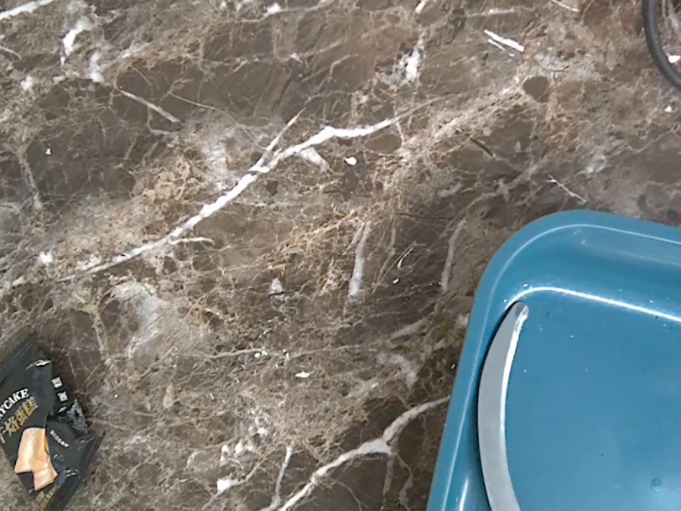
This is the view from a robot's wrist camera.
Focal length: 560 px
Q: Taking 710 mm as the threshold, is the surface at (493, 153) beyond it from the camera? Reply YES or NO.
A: NO.
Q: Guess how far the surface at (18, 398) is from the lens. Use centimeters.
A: Approx. 30.8 cm.
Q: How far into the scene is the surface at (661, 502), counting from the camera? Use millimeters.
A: Approx. 293 mm.
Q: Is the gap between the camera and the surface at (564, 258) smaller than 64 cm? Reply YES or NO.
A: YES.
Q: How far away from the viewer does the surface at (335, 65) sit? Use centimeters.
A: Approx. 34.7 cm.
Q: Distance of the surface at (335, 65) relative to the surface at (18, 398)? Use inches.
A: Approx. 9.8 in.
